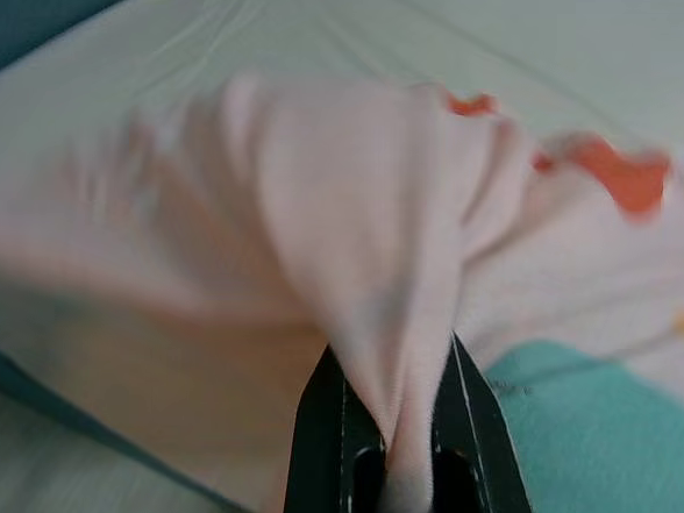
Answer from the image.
Prompt: How far does the camera sit from the surface at x=378, y=380?
a: 6 inches
b: 3 inches
c: 1 inch
Response: b

Prompt: More than 5 inches between the camera and the surface at x=447, y=377?
a: No
b: Yes
Response: a

Prompt: Which one is more in the foreground, the surface at x=365, y=278 or the surface at x=251, y=21?
a: the surface at x=251, y=21
b: the surface at x=365, y=278
Response: b

